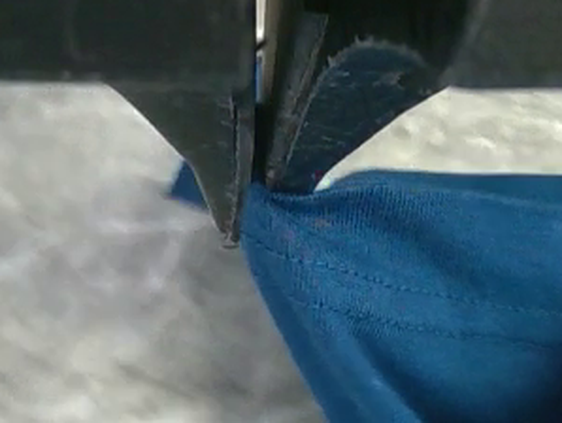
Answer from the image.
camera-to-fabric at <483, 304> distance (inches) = 7.0
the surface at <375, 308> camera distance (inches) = 6.5
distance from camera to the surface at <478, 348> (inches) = 7.0
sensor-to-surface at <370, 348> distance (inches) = 6.6
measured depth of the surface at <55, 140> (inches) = 9.9
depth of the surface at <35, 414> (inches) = 8.0
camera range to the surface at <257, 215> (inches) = 5.2
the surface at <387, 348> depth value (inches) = 6.6
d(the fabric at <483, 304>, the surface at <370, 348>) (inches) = 1.2
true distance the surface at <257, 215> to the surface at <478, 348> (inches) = 2.9
